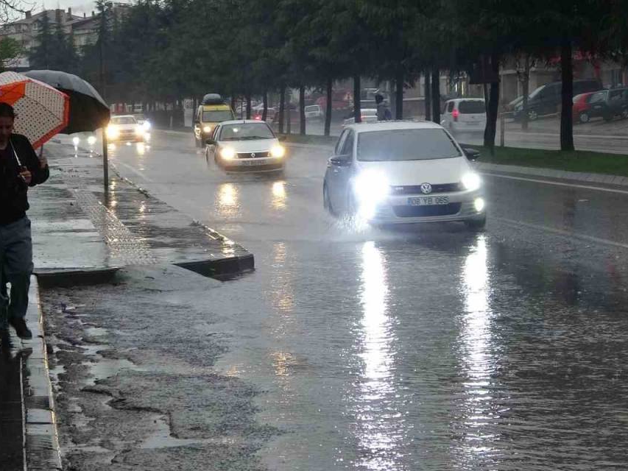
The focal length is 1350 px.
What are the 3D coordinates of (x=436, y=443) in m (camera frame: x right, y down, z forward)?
(0.61, 1.03, 6.70)

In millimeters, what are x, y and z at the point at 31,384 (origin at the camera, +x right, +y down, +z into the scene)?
(-1612, 851, 7622)

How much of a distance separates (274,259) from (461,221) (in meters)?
3.26

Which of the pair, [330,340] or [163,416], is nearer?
[163,416]

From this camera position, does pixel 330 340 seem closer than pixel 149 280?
Yes

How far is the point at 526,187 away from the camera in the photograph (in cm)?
2610

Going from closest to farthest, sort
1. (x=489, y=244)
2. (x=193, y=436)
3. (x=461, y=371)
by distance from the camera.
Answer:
(x=193, y=436) < (x=461, y=371) < (x=489, y=244)

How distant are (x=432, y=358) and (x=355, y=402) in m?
1.43

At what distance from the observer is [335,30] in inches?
2019

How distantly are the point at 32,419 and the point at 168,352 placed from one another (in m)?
2.75

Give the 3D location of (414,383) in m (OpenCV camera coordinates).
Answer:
(0.61, 0.90, 8.16)

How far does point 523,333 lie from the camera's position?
984cm

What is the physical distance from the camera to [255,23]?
227 ft

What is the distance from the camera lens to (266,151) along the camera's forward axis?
33.2 m

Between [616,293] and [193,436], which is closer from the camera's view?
[193,436]

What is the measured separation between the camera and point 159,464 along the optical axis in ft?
21.1

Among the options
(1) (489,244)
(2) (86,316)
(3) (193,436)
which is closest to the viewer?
(3) (193,436)

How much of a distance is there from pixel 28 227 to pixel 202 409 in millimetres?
2037

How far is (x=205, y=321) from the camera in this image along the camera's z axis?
35.5 ft

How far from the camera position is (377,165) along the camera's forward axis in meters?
18.1

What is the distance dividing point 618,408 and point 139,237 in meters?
10.4

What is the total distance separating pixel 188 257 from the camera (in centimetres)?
1453

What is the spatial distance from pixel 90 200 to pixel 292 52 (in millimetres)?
35728
